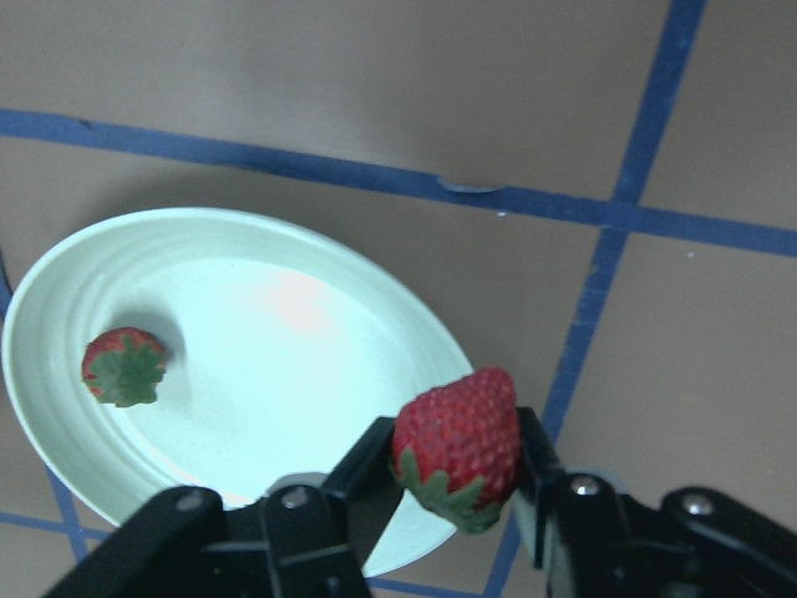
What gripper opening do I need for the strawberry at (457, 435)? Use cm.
Maybe 2.8cm.

